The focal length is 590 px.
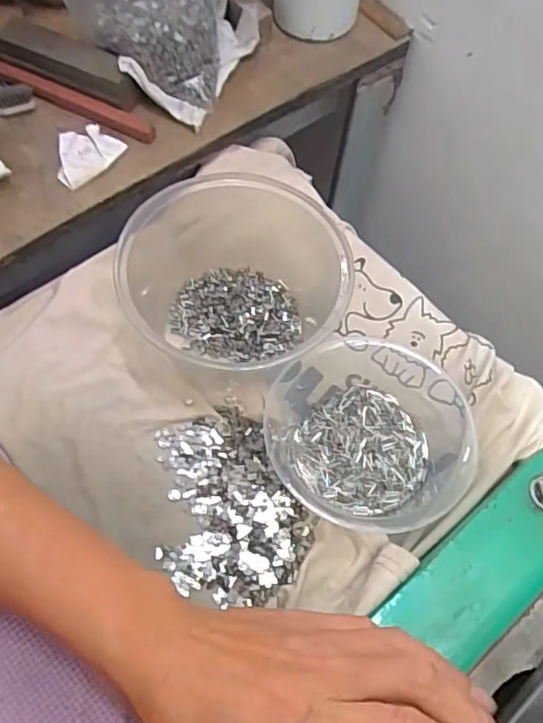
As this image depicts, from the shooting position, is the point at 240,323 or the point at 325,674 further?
the point at 240,323

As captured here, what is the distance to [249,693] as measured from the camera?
22.3 cm

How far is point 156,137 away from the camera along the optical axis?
0.460 m

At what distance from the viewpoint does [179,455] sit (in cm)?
37.6

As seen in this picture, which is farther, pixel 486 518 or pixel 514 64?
pixel 514 64

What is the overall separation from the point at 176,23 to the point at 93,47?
67mm

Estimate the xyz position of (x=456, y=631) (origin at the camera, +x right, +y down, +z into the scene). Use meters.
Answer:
(0.093, 0.136, 0.292)

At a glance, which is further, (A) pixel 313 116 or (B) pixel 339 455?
(A) pixel 313 116

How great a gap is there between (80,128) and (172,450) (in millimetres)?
257

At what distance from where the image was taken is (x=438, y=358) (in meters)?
0.424

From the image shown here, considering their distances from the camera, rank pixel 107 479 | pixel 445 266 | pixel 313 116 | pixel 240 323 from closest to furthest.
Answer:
1. pixel 107 479
2. pixel 240 323
3. pixel 313 116
4. pixel 445 266

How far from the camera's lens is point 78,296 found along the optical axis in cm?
42.3

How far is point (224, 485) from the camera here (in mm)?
367

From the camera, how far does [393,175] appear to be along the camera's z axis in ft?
2.071

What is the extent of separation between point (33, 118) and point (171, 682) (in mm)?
411

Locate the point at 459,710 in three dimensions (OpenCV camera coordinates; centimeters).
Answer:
(7.2, 13.4, 22.2)

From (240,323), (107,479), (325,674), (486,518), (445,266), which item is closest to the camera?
(325,674)

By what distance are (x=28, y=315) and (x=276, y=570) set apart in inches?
9.81

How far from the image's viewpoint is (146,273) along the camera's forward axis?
1.406ft

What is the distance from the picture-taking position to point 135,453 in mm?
377

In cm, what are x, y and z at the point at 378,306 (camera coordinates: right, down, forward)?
(8.0, -4.0, 44.4)

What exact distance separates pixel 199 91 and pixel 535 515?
0.381 meters

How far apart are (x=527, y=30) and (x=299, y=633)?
467 mm
